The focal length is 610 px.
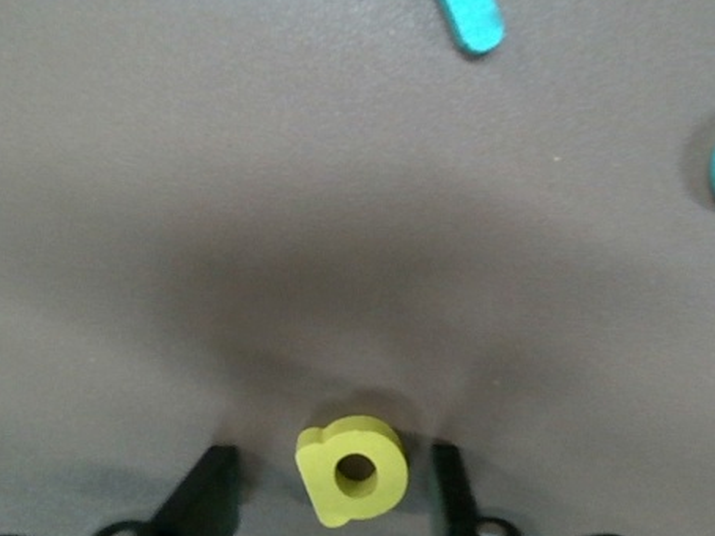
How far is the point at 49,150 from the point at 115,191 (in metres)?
0.02

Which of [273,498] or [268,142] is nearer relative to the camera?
[268,142]

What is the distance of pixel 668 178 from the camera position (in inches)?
5.24

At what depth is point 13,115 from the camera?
130mm

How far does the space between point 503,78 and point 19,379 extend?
0.430ft

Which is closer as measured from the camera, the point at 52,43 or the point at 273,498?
the point at 52,43

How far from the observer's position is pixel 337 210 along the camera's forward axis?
0.14 meters

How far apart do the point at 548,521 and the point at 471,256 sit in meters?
0.07

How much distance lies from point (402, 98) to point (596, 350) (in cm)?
7.4

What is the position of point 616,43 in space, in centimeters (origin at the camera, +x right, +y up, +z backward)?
(5.5, 4.7, -12.6)

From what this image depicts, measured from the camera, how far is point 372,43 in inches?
4.96

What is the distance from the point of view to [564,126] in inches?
5.13

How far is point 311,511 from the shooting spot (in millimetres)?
156

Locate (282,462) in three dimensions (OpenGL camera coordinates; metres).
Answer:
(-0.018, -0.048, -0.152)

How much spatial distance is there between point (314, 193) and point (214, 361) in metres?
0.05

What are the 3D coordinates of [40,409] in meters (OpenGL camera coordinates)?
(-0.076, -0.034, -0.149)

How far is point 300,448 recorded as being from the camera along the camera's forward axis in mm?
143

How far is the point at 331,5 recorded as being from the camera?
4.88 inches

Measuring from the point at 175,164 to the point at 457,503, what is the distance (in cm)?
9.4

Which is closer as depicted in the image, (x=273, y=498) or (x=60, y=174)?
(x=60, y=174)

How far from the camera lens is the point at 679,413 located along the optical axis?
14.9 centimetres
